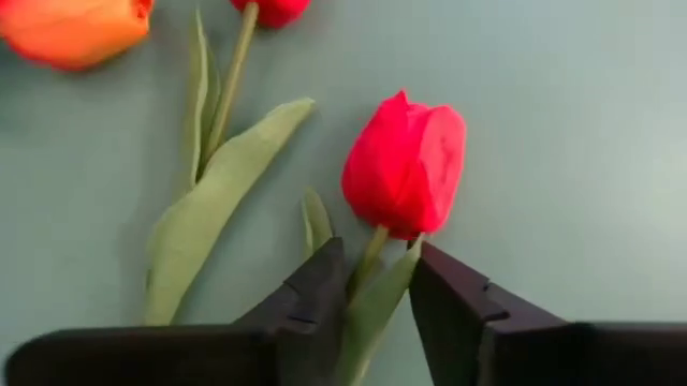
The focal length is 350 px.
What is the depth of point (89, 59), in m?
0.11
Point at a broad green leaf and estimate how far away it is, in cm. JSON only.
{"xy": [316, 218], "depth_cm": 11.2}
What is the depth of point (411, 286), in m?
0.10
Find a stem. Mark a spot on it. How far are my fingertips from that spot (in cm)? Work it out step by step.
Where the fingertips would meet: at (384, 252), depth ~ 10.9 cm
Stem: at (368, 264), depth ~ 10.2 cm
Forward = object depth - fingertip depth = 10.2 - 10.9 = -0.7 cm
Right of the fingertips ~ -0.5 cm
Down from the fingertips ~ 0.2 cm
Straight-line distance = sqrt(forward**2 + right**2 + down**2) = sqrt((-0.7)**2 + (-0.5)**2 + 0.2**2) = 0.9 cm
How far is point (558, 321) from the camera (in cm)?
6.1
